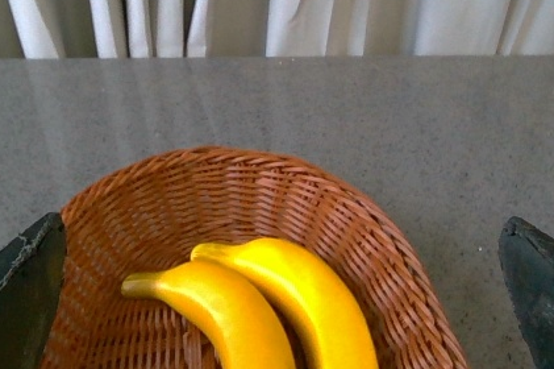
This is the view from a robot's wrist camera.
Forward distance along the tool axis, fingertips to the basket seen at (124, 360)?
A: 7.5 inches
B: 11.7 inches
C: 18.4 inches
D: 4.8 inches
D
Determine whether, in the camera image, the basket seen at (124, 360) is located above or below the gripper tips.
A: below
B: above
A
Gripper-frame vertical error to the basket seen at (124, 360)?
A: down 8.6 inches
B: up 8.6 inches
A
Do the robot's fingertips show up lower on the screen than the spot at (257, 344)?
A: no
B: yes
A
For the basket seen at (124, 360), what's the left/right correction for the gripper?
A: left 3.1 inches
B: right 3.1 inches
A
